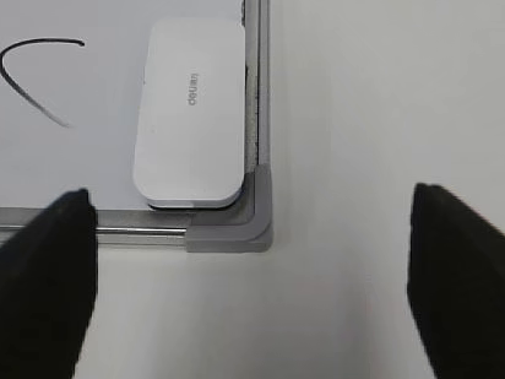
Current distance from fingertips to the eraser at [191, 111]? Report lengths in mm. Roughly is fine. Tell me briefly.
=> Estimated at 236 mm.
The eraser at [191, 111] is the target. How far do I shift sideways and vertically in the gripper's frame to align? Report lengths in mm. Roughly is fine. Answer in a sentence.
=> Move the gripper 32 mm to the left and 77 mm down.
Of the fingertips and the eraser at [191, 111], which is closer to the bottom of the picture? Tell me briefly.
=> The fingertips are closer to the bottom edge than the eraser at [191, 111].
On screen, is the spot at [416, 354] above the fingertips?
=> No.
